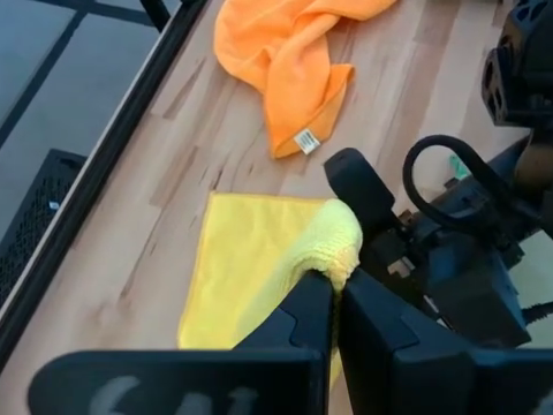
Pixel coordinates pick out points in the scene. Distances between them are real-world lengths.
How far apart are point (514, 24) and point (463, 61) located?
25.6cm

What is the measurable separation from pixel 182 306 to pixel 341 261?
1.181 feet

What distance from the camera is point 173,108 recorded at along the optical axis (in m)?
0.52

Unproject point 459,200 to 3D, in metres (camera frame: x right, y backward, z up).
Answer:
(0.120, -0.239, 0.005)

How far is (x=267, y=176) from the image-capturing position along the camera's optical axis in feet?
1.48

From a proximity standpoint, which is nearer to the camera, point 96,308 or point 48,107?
point 96,308

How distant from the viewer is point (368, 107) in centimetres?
45.5

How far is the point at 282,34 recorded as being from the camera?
0.50m

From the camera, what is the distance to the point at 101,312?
0.44 meters

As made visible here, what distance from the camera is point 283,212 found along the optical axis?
429mm

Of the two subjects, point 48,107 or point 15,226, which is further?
point 48,107

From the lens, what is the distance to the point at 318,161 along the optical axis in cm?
44.4

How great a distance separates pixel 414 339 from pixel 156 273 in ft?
1.36

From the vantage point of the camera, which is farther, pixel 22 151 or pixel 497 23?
pixel 22 151

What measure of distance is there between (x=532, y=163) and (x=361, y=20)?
0.38 m

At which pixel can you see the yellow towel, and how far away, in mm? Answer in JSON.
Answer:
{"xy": [240, 271], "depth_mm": 414}

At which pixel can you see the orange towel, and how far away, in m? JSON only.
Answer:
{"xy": [281, 58], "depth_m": 0.457}

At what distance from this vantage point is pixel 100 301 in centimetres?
44.1

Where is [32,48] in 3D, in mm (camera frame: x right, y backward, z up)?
(-1175, -1850, 764)
